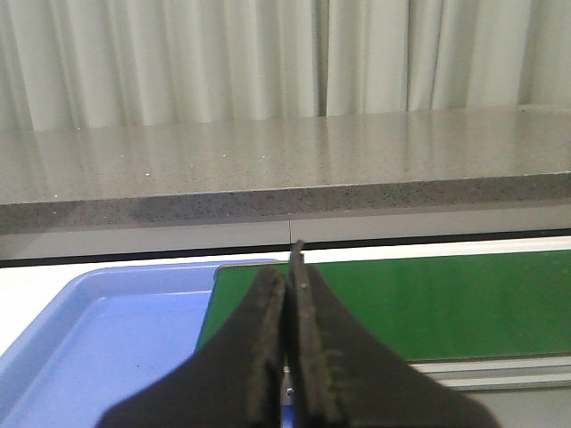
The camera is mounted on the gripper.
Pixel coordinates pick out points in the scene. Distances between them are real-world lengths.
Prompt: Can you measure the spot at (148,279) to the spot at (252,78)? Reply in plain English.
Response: My estimate is 65.9 cm.

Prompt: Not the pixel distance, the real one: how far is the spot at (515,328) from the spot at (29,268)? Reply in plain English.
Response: My estimate is 58.7 cm.

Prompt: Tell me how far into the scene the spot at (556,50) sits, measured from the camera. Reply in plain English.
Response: 102.0 cm or so.

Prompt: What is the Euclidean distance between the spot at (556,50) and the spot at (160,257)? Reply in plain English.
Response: Around 98.7 cm.

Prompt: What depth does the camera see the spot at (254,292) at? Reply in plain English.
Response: 9.5 cm from the camera.

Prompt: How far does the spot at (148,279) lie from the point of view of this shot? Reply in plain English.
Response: It's about 52.0 cm away.

